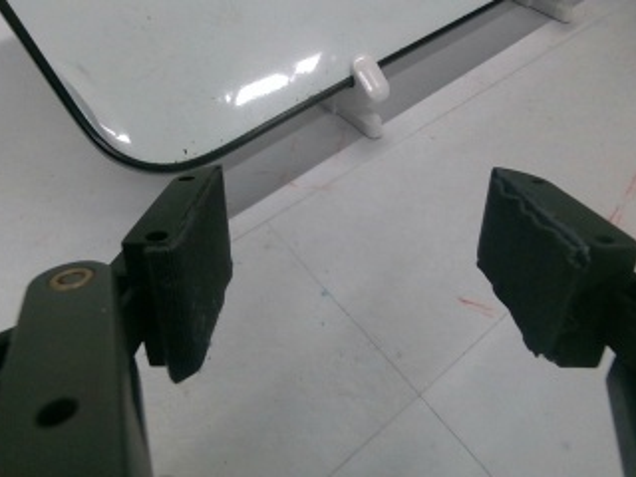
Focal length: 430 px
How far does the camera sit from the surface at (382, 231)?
180 mm.

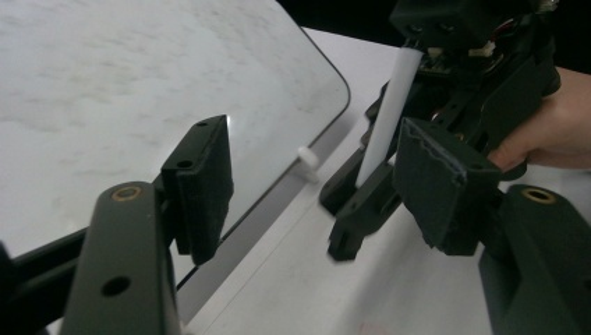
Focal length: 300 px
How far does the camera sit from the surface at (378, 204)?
151 mm.

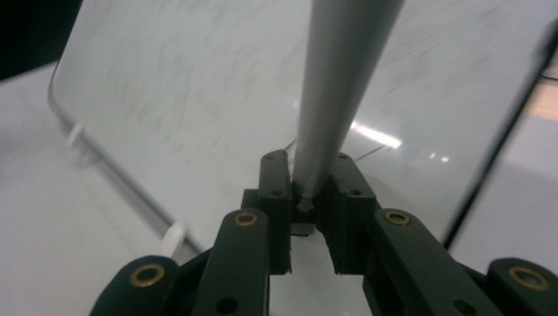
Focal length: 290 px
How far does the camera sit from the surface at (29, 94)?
396 mm.

